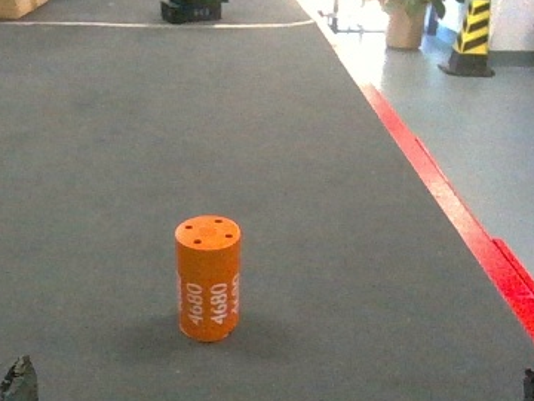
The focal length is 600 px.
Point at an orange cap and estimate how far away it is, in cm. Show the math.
Pixel: (208, 239)
Opposite edges: (207, 216), (207, 340)
Size in the image = 340 - 216 = 124 px
Actual size ≈ 8.8 cm
Depth = focal length * actual size / size in the image = 600 * 8.8 / 124 = 42.6 cm
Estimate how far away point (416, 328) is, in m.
0.441
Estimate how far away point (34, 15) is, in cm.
147.7
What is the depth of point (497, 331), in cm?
43.9
